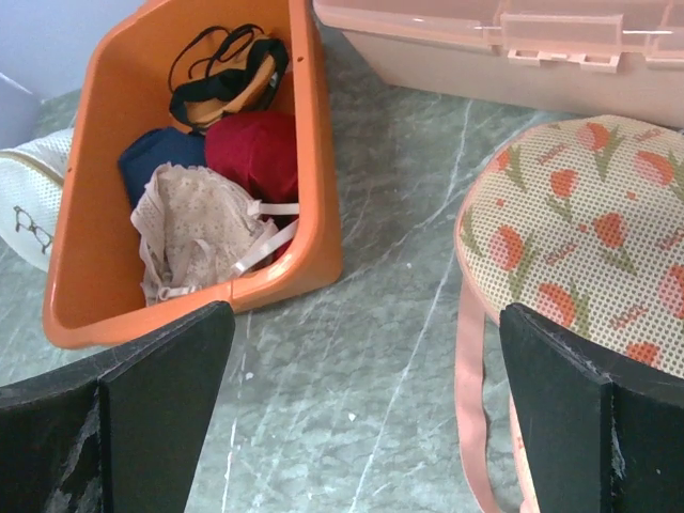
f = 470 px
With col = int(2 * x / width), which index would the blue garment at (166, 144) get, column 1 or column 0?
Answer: column 0
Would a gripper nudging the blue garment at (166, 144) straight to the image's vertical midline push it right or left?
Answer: right
